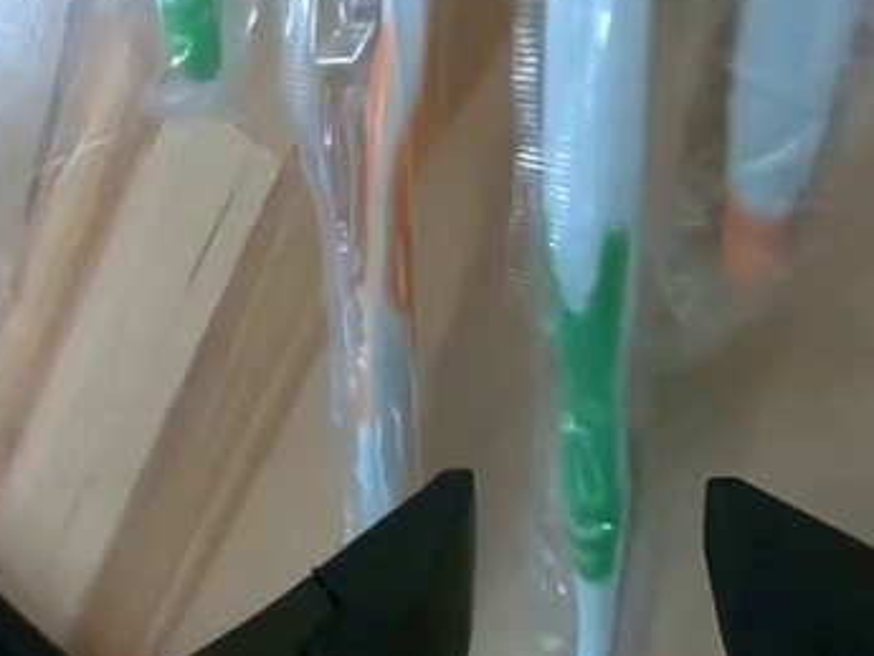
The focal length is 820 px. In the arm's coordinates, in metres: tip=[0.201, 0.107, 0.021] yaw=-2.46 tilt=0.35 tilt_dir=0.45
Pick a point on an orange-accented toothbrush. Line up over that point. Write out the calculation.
Orange-accented toothbrush: at (378, 282)
Going straight down, the gripper lands at: (609, 479)
Error right in the image ≈ -0.037 m
Error up in the image ≈ 0.026 m
Image right, in the arm's axes = (cos(yaw), sin(yaw)) = (cos(-2.46), sin(-2.46)) = (-0.777, -0.630)
Image up, in the arm's axes = (-sin(yaw), cos(yaw)) = (0.630, -0.777)
Move = error right · image right + error up · image up = -0.037 · (-0.777, -0.630) + 0.026 · (0.630, -0.777) = (0.045, 0.003) m
Target = tip + move = (0.201, 0.107) + (0.045, 0.003) = (0.246, 0.110) m
Length of the move = √(0.045² + 0.003²) = 0.045 m
Lined up before the move (within 0.02 m)? 0.045 ≥ 0.02, so no
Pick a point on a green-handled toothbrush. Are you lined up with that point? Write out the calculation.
Green-handled toothbrush: at (576, 406)
Going straight down, the gripper lands at: (609, 479)
Error right in the image ≈ -0.005 m
Error up in the image ≈ 0.012 m
Image right, in the arm's axes = (cos(yaw), sin(yaw)) = (cos(-2.46), sin(-2.46)) = (-0.777, -0.630)
Image up, in the arm's axes = (-sin(yaw), cos(yaw)) = (0.630, -0.777)
Move = error right · image right + error up · image up = -0.005 · (-0.777, -0.630) + 0.012 · (0.630, -0.777) = (0.011, -0.006) m
Target = tip + move = (0.201, 0.107) + (0.011, -0.006) = (0.212, 0.101) m
Length of the move = √(0.011² + (-0.006)²) = 0.013 m
Lined up (within 0.02 m)? 0.013 < 0.02, so yes
